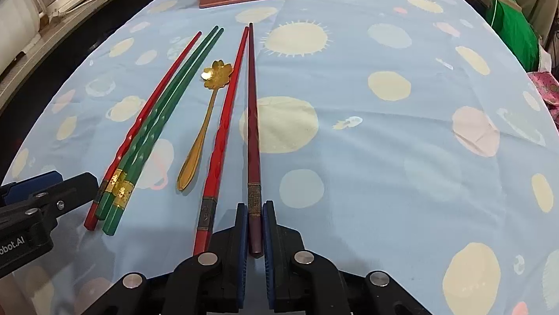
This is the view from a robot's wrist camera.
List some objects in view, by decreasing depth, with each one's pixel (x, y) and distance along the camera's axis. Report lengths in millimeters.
gold flower spoon: [216, 77]; 195 mm
green chopstick: [125, 188]; 149 mm
red chopstick: [90, 223]; 138 mm
red chopstick: [254, 195]; 132 mm
red chopstick: [204, 231]; 125 mm

